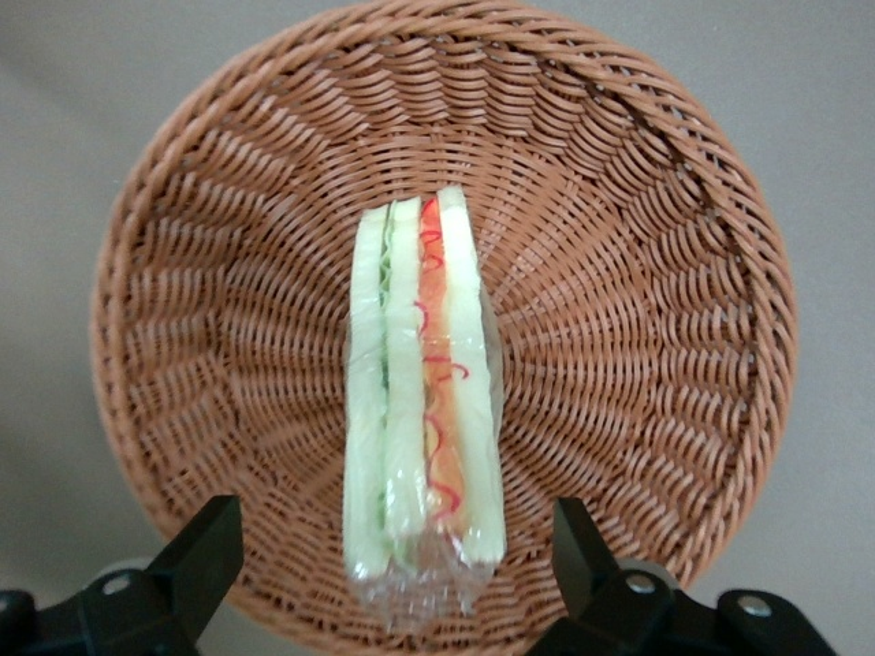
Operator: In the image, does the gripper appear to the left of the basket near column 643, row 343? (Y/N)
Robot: Y
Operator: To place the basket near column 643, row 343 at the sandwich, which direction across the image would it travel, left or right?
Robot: left
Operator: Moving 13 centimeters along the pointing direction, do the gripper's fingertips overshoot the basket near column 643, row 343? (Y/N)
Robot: Y
